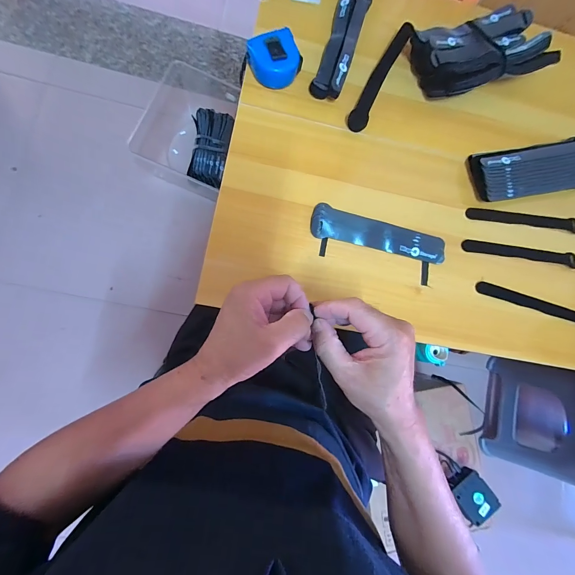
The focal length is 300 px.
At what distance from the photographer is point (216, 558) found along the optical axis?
0.21 m

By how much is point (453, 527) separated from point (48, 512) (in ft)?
1.19

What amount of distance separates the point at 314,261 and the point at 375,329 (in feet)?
0.61

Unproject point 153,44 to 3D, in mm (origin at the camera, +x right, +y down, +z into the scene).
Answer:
(-424, -766, 952)

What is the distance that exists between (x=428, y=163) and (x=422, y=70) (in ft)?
0.45

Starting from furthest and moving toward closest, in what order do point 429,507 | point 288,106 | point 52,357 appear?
1. point 52,357
2. point 288,106
3. point 429,507

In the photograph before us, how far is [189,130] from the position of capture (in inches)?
36.88

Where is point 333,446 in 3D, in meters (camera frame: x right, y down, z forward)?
(0.061, 0.210, 0.400)

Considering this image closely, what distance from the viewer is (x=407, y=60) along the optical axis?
1.589 feet

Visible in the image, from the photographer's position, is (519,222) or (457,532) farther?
(519,222)

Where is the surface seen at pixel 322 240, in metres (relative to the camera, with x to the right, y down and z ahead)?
(0.051, -0.067, 0.431)

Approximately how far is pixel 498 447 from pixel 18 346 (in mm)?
1383

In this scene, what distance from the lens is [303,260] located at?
1.391 feet

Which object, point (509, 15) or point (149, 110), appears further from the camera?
point (149, 110)

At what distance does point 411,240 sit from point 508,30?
0.38 metres

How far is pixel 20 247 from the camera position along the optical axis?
838mm

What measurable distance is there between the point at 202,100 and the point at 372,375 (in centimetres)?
101.6

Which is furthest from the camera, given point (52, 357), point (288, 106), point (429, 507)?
point (52, 357)

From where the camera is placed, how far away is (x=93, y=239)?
90.6cm

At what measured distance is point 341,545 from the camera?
23.8 centimetres

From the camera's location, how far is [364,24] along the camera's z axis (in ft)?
1.54

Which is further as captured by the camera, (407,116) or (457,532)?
(407,116)

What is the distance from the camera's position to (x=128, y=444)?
0.27 metres
